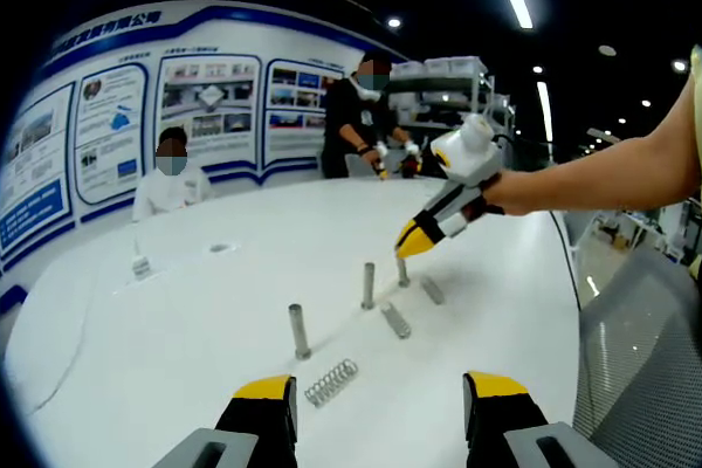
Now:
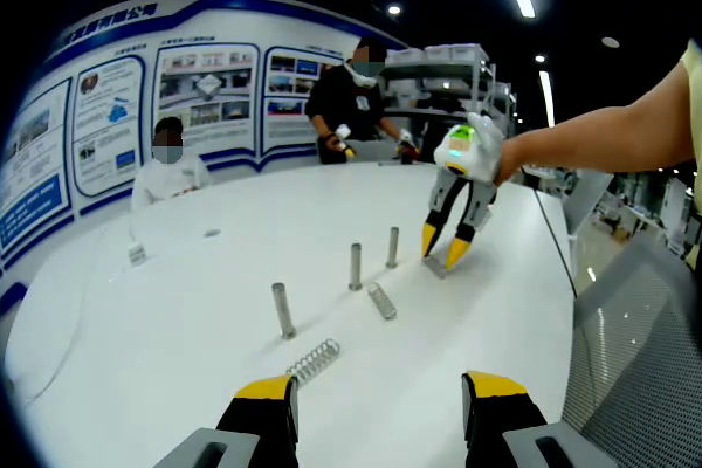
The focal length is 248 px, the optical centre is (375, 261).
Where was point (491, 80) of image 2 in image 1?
[490, 92]
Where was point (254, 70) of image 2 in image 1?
[256, 83]
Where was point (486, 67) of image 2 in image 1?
[484, 79]
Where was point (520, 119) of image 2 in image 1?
[518, 131]
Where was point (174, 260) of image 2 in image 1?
[180, 275]
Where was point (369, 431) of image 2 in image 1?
[390, 448]
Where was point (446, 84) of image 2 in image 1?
[445, 97]
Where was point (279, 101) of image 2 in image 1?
[280, 114]
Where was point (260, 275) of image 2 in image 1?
[268, 293]
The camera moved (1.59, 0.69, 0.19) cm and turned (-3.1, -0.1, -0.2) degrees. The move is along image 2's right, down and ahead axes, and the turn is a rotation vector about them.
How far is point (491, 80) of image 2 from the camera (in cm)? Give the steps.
In image 1: (490, 92)
Lens distortion: too large to triangulate
Depth by eye ~ 194.6 cm
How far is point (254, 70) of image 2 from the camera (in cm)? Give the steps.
In image 1: (256, 83)
Lens distortion: too large to triangulate
Depth by eye ~ 152.7 cm
